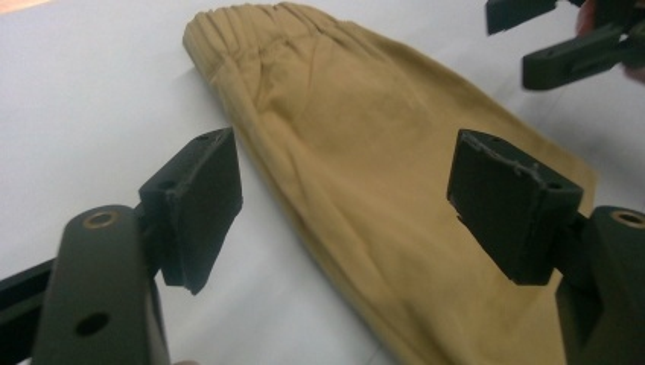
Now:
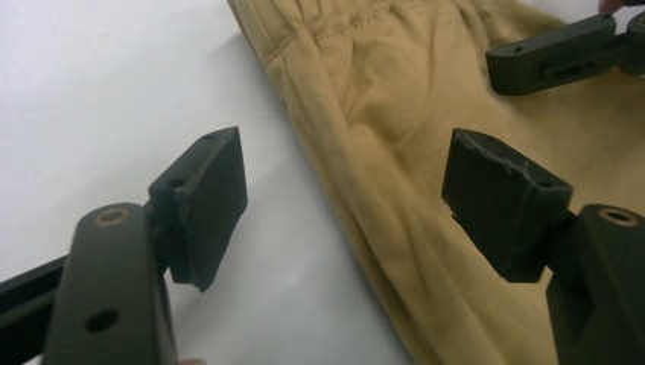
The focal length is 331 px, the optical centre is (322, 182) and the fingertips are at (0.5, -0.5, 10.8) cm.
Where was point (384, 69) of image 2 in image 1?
[280, 77]
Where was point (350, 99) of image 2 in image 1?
[261, 98]
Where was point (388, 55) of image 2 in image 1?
[283, 69]
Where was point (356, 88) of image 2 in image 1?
[265, 91]
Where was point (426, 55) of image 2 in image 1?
[308, 68]
